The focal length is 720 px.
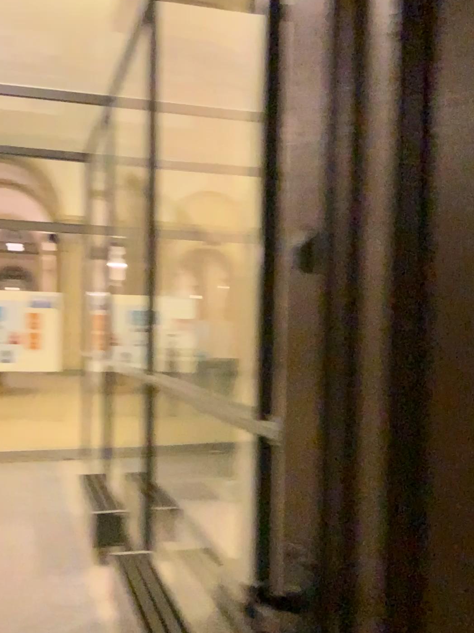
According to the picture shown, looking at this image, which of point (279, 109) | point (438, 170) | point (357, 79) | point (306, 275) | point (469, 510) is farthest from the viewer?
point (279, 109)

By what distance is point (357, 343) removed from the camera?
0.80m

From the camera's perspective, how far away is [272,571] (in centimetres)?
95

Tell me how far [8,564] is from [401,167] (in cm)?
391

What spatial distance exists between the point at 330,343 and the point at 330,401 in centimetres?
7

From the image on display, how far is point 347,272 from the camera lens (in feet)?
2.66

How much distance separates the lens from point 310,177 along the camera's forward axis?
90 cm

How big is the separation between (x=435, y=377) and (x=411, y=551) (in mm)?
168

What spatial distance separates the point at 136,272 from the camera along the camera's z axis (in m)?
3.89

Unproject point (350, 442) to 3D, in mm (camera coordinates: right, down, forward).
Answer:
(127, 140, 801)

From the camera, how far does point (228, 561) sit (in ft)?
10.3

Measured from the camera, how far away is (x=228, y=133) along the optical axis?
3.41 meters

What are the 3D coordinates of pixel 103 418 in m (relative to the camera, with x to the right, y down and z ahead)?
(-0.76, 0.58, 4.07)

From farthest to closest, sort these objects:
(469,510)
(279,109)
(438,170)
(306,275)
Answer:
(279,109)
(306,275)
(438,170)
(469,510)

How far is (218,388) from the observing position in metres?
2.48

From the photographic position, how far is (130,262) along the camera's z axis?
156 inches

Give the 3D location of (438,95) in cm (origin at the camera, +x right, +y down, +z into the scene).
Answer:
(19, -20, 68)

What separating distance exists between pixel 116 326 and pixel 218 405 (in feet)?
5.97

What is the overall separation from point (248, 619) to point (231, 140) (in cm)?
279

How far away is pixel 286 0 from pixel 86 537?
156 inches

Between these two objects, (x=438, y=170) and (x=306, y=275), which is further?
(x=306, y=275)

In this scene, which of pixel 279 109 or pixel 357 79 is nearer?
pixel 357 79

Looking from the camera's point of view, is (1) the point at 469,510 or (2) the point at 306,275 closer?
(1) the point at 469,510
